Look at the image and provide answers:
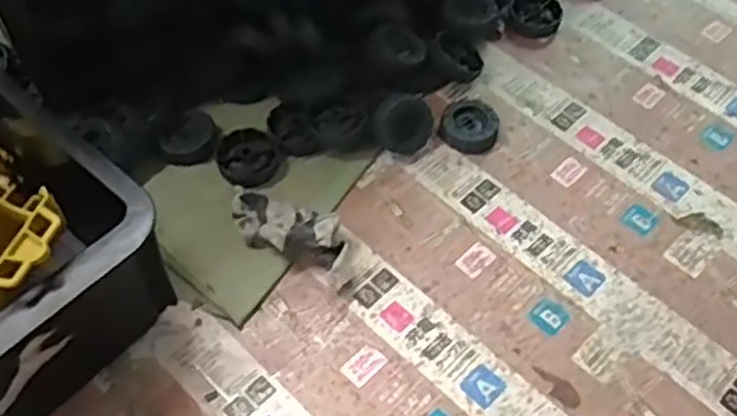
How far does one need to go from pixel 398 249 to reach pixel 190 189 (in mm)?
134

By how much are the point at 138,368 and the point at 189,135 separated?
0.509ft

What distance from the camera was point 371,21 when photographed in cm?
52.1

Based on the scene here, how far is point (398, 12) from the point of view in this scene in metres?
0.524

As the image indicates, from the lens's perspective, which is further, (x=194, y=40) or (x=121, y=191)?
(x=194, y=40)

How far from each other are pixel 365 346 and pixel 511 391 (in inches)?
3.34

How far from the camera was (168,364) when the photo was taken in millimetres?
416

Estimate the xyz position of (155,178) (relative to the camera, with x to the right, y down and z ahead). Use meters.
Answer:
(-0.132, -0.018, 0.481)

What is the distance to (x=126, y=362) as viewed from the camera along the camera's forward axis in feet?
1.367

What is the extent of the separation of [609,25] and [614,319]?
24.5cm

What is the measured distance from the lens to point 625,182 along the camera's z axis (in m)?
0.483

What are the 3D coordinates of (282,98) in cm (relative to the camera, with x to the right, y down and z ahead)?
(-5.8, -7.4, 51.8)

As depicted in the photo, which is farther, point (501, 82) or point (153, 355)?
point (501, 82)

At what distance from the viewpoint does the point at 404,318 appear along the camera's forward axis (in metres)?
0.432

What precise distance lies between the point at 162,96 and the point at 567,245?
10.76 inches

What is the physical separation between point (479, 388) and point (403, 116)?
7.00 inches

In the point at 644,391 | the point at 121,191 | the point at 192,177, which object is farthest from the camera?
the point at 192,177

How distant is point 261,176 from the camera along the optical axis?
1.580ft

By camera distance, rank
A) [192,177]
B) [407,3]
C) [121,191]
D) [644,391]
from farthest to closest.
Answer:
[407,3] > [192,177] > [644,391] > [121,191]

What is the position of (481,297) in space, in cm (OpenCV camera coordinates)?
(6.7, 5.3, 44.2)

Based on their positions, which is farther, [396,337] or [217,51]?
[217,51]

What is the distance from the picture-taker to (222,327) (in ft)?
1.403

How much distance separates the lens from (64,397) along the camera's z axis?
398 mm
